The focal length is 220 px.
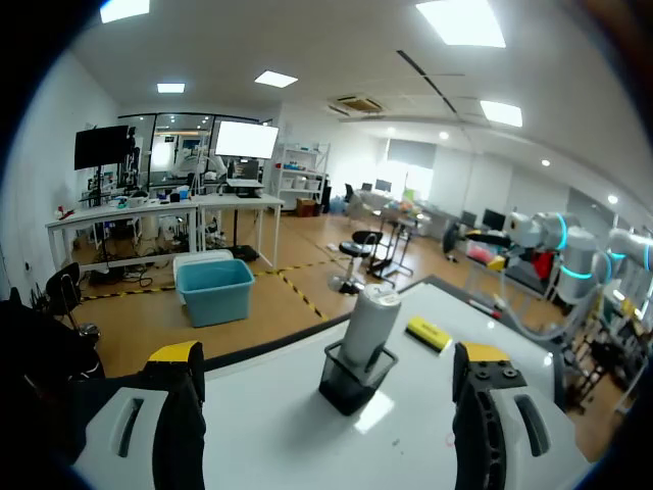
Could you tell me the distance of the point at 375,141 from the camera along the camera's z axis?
5248 mm

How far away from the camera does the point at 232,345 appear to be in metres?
1.19

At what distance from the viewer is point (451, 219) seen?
13.325 feet

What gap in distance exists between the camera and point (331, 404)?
270 millimetres

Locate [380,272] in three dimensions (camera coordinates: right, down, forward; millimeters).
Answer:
(589, 235, 2590)

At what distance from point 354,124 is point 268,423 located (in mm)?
5628

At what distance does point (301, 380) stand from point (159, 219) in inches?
138.36

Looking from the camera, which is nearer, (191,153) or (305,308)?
(305,308)

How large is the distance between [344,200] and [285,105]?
2.71 m

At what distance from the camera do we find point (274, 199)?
1.97 m

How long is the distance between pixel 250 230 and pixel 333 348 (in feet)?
10.67

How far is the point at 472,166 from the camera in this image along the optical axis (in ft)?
11.78

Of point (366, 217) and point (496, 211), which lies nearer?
point (496, 211)

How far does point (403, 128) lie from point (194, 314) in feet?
16.19

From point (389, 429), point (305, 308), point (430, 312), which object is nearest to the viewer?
point (389, 429)

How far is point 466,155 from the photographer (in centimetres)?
363.2

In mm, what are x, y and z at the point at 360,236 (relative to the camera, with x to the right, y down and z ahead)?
(243, -138, 1808)

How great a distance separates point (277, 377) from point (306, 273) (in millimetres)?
2005

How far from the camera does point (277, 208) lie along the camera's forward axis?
6.376 ft

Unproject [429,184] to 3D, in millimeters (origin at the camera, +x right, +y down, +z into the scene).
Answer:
(2203, -1553, 4380)

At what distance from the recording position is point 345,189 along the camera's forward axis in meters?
5.39

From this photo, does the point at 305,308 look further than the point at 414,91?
No

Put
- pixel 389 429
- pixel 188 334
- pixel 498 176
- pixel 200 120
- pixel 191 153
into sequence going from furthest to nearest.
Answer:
1. pixel 200 120
2. pixel 498 176
3. pixel 191 153
4. pixel 188 334
5. pixel 389 429
